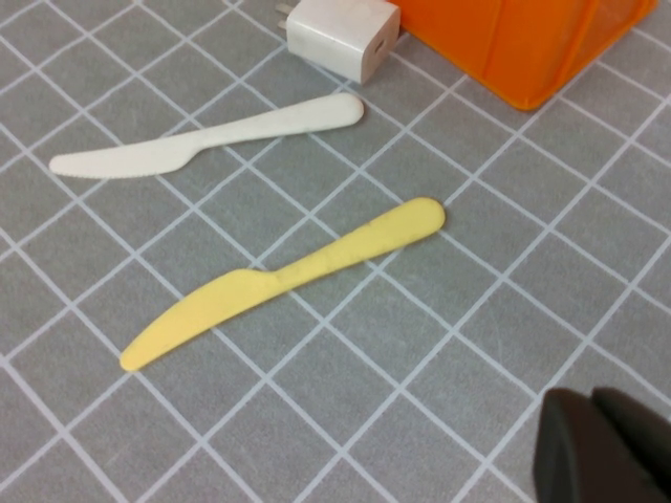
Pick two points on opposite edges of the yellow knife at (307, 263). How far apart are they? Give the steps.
Actual span ≈ 17.3 cm
Opposite edges: (128, 346), (439, 203)
Apparent span = √((439 - 128)² + (346 - 203)²) = 342 px
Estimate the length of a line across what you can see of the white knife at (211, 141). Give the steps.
Actual span ≈ 17.3 cm
Opposite edges: (63, 174), (363, 108)
Apparent span = √((363 - 63)² + (174 - 108)²) = 307 px
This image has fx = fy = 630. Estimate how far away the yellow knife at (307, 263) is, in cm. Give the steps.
Depth = focal length × actual span / apparent span = 630 × 17.3 / 342 = 31.9 cm
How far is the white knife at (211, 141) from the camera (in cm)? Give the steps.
Depth = focal length × actual span / apparent span = 630 × 17.3 / 307 = 35.5 cm
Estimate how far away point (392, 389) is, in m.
0.298
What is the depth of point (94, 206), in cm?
34.7
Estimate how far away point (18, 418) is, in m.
0.295
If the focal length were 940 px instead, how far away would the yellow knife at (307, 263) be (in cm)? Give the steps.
Depth = focal length × actual span / apparent span = 940 × 17.3 / 342 = 47.5 cm
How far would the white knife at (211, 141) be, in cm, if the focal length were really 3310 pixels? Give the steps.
Depth = focal length × actual span / apparent span = 3310 × 17.3 / 307 = 186.5 cm
